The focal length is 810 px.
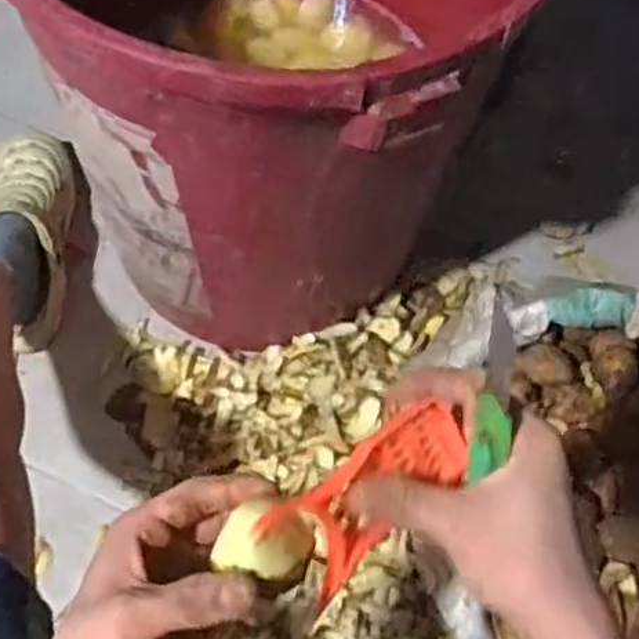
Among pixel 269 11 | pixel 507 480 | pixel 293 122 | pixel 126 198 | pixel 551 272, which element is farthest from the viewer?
pixel 551 272

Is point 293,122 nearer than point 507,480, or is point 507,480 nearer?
point 507,480

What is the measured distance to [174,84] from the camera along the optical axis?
50.4 cm

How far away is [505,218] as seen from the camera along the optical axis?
3.645ft

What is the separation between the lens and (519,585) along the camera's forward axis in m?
0.367

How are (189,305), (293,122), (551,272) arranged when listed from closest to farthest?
1. (293,122)
2. (189,305)
3. (551,272)

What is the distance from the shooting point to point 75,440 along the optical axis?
91.1 centimetres

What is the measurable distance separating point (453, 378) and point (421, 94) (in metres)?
0.203

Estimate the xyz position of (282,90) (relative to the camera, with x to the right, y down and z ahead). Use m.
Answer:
(-0.023, -0.139, 0.490)

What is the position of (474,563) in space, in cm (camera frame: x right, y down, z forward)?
(7.1, 11.2, 37.4)

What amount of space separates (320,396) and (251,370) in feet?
0.308

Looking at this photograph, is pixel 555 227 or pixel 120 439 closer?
pixel 120 439

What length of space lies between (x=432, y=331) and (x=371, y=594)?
1.054 ft

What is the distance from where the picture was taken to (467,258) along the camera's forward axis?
1076 millimetres

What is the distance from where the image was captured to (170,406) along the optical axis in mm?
939

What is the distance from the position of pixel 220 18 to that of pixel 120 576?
71.5cm

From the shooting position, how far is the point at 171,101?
0.530 m

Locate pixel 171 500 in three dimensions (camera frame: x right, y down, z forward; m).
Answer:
(-0.074, 0.091, 0.405)

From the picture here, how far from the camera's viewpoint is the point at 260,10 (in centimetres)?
92.5

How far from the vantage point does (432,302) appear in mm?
999

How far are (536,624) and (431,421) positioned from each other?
106 mm

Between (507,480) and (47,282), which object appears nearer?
(507,480)

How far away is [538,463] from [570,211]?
788 millimetres
